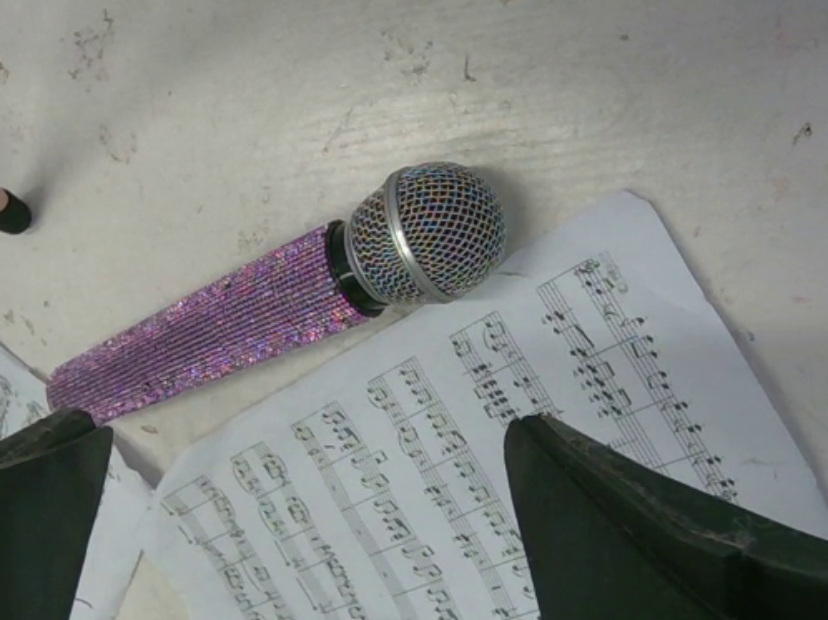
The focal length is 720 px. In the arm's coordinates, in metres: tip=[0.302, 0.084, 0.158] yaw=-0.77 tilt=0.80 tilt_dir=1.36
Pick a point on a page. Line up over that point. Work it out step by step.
Page: pixel (335, 544)
Where the gripper would land: (496, 304)
Offset right in the image ≈ -0.070 m
Offset up in the image ≈ -0.119 m
Image right, in the arm's axes = (cos(yaw), sin(yaw)) = (cos(-0.77), sin(-0.77)) = (0.718, -0.696)
Image up, in the arm's axes = (-sin(yaw), cos(yaw)) = (0.696, 0.718)
Move = offset right × image right + offset up × image up = -0.070 × (0.718, -0.696) + (-0.119) × (0.696, 0.718) = (-0.133, -0.037) m
New position = tip + move = (0.302, 0.084) + (-0.133, -0.037) = (0.169, 0.047) m
Length of the move = √((-0.133)² + (-0.037)²) = 0.138 m
Already lined up (within 0.02 m)? 0.138 ≥ 0.02, so no
